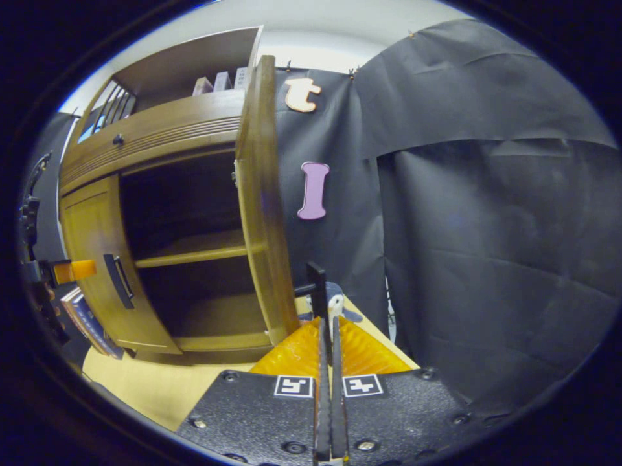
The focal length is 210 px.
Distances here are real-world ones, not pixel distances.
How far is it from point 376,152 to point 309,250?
0.641m

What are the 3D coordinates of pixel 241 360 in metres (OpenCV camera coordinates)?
(-0.208, 0.410, 0.464)

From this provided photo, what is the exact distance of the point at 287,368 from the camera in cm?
7.8

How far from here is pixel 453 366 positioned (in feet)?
1.572

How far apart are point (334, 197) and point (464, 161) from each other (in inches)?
26.44

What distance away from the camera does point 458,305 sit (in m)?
0.514

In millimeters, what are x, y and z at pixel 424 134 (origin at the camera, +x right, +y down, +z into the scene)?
(376, -385, 557)

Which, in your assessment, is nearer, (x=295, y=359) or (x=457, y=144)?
(x=295, y=359)

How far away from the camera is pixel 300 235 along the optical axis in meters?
1.041

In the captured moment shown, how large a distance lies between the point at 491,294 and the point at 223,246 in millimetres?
723

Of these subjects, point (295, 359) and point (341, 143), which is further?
point (341, 143)

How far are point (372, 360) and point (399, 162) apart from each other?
795 mm

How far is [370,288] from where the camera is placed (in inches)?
45.06

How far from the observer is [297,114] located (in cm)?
88.5

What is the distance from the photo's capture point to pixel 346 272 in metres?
1.153

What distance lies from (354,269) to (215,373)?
0.933m

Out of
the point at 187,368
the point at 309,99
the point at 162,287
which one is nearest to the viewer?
the point at 187,368

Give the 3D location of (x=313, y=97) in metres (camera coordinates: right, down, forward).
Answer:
(-0.004, -0.823, 0.890)

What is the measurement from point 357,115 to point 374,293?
3.875 ft

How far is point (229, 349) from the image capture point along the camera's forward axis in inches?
16.90

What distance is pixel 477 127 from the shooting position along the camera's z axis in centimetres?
36.8

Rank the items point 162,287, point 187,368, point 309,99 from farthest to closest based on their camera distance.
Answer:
point 309,99
point 162,287
point 187,368

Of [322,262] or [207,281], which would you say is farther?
[322,262]
